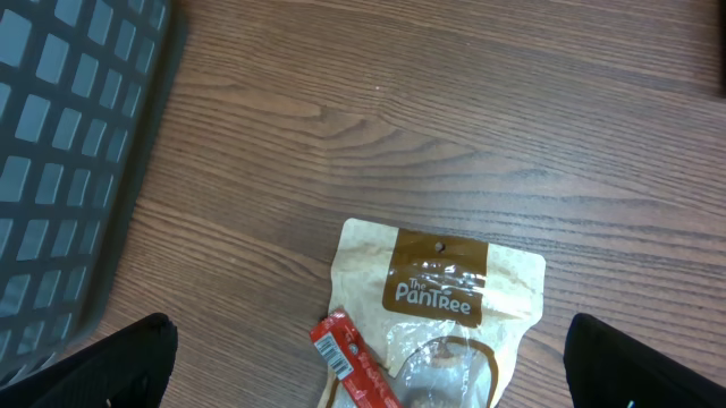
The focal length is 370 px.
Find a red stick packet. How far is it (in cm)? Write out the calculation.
Location: (336, 338)
Edge pixels: (338, 378), (372, 357)
Apparent size = √((372 − 338)² + (378 − 357)²) = 40 px
Real size ≈ 2.9 cm
Distance from the camera = focal length × real size / apparent size = 370 × 2.9 / 40 = 26.8 cm
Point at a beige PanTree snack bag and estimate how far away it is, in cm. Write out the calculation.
Location: (437, 294)
Edge pixels: (330, 304), (521, 337)
Apparent size = √((521 − 330)² + (337 − 304)²) = 194 px
Real size ≈ 14.6 cm
Distance from the camera = focal length × real size / apparent size = 370 × 14.6 / 194 = 27.8 cm
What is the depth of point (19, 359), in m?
0.243
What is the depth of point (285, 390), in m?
0.296
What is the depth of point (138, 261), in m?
0.326
